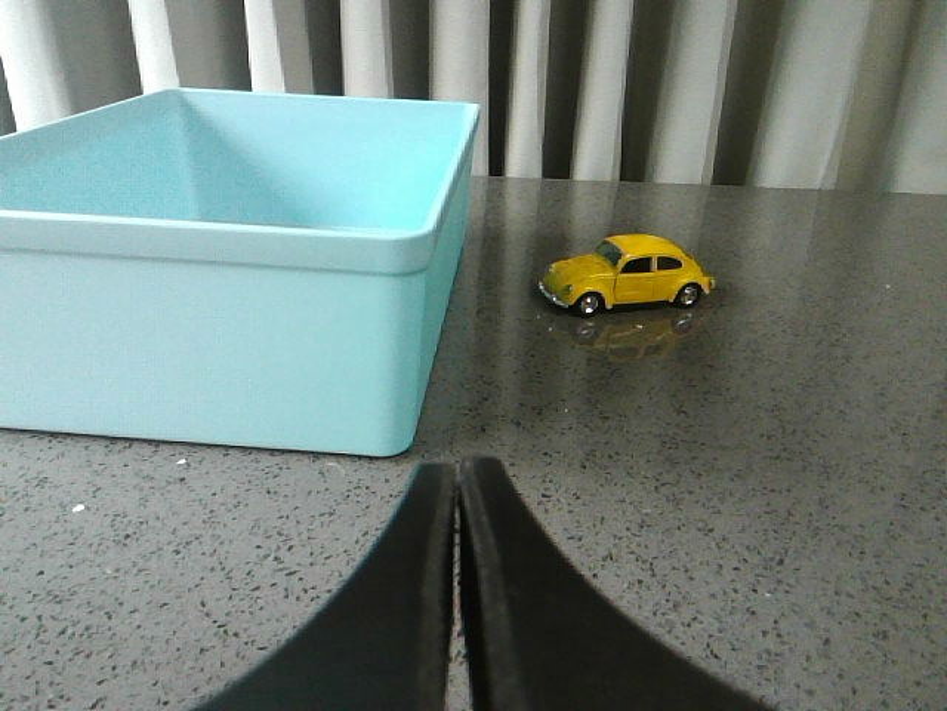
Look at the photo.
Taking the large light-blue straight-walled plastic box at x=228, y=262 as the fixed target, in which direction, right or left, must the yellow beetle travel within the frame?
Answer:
left
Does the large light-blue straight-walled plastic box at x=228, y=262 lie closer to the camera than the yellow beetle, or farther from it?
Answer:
closer
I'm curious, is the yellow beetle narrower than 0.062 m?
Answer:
yes
